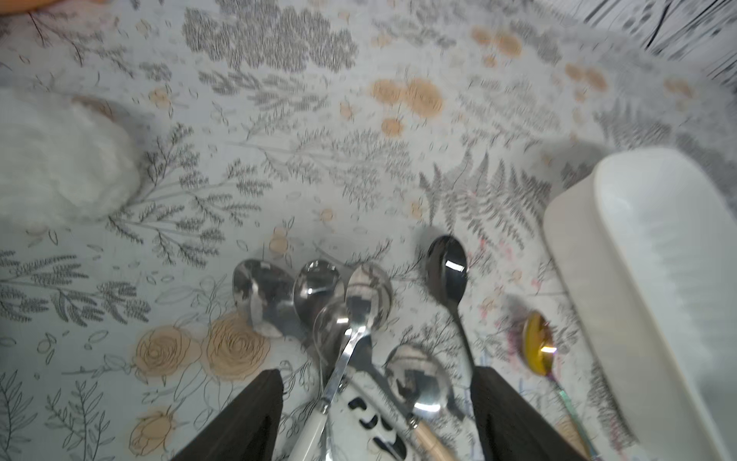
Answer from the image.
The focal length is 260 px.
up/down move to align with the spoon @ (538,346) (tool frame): Down 8 centimeters.
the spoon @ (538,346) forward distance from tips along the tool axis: 8 centimeters.
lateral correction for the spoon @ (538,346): Right 13 centimeters.
